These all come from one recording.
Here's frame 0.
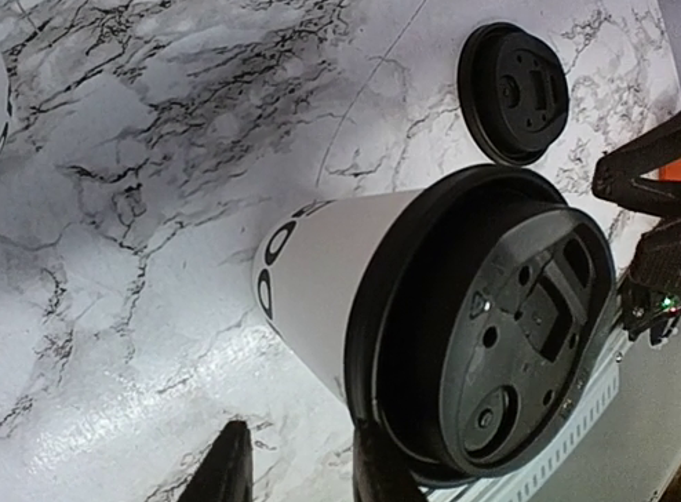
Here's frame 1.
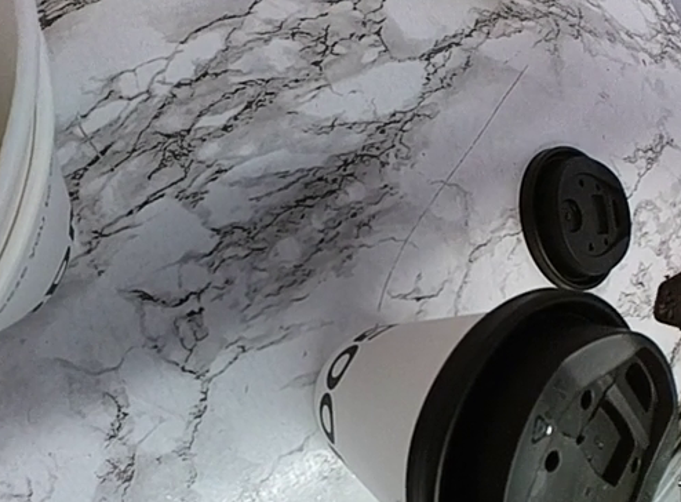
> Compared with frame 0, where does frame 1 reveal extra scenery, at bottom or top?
top
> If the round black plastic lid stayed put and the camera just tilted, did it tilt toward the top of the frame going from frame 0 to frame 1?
yes
